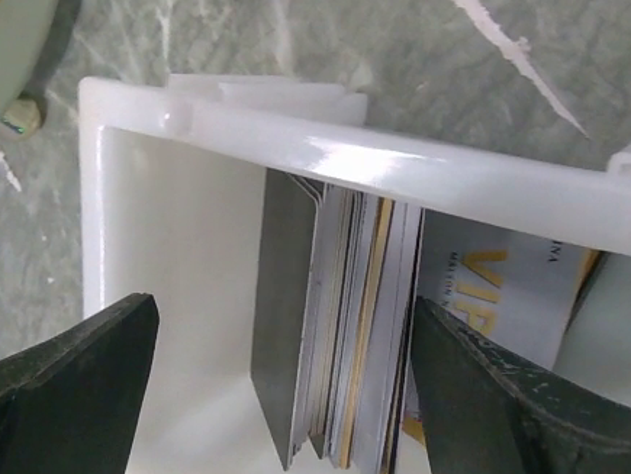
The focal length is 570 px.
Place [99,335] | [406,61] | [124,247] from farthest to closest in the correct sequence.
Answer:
[406,61], [124,247], [99,335]

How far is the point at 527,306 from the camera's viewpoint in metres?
0.149

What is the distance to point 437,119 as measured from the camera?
170 mm

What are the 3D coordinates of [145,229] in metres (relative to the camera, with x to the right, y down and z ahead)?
(-0.045, -0.002, 0.150)

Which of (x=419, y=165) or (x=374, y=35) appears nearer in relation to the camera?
(x=419, y=165)

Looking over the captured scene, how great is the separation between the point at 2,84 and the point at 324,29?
135mm

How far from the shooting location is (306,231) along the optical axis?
14.5 cm

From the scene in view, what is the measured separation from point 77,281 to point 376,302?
0.660 feet

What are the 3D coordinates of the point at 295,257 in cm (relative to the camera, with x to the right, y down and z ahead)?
(-0.6, 0.6, 15.5)

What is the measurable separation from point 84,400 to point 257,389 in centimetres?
10.0

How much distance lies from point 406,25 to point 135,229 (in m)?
0.098

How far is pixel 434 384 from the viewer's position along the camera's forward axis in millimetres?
123

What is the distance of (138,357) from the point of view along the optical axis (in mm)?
137

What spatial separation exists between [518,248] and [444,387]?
4.9 centimetres

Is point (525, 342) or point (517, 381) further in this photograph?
point (525, 342)

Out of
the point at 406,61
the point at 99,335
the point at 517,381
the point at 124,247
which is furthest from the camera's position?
the point at 406,61

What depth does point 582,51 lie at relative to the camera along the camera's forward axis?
0.145 m

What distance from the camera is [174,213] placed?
15.7 centimetres

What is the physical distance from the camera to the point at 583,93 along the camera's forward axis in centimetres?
14.7

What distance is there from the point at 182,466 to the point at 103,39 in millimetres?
176

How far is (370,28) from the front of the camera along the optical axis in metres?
0.175

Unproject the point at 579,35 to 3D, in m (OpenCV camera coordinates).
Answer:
(0.067, -0.051, 0.145)
